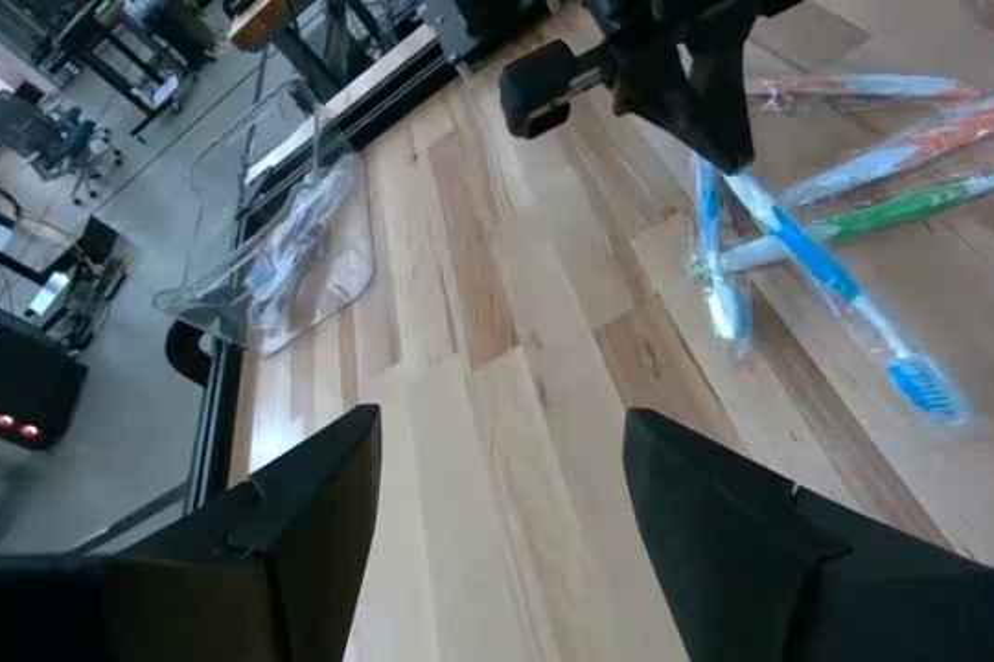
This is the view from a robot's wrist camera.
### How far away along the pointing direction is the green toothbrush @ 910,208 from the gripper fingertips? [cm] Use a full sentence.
Counting only the direction the gripper points, the green toothbrush @ 910,208 is ahead of the jaw tips by 18.6 centimetres.

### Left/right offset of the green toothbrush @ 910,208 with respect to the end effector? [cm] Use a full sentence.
The left-right offset of the green toothbrush @ 910,208 with respect to the end effector is 20.0 centimetres right.

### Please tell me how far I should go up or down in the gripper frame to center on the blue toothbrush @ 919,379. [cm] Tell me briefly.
It's 4.4 centimetres down.

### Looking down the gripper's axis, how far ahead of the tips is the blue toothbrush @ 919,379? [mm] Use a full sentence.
Along the gripper's pointing direction, the blue toothbrush @ 919,379 lies ahead of the fingertips by 124 millimetres.

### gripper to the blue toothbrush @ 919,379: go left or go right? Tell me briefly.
Measured against the claw, the blue toothbrush @ 919,379 lies right.

